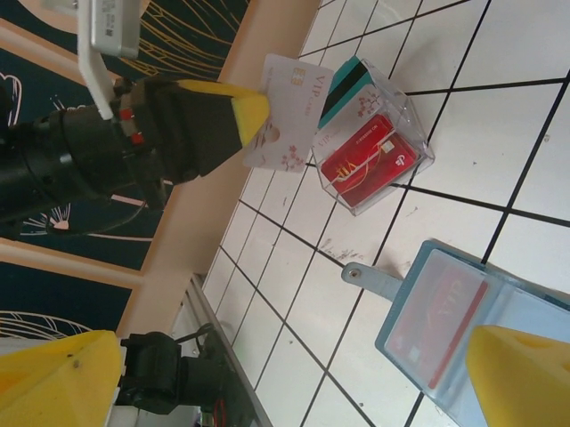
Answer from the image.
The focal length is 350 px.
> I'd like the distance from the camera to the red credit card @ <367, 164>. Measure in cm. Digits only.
35
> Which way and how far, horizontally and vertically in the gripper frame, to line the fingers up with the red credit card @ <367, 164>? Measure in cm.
right: 8; down: 4
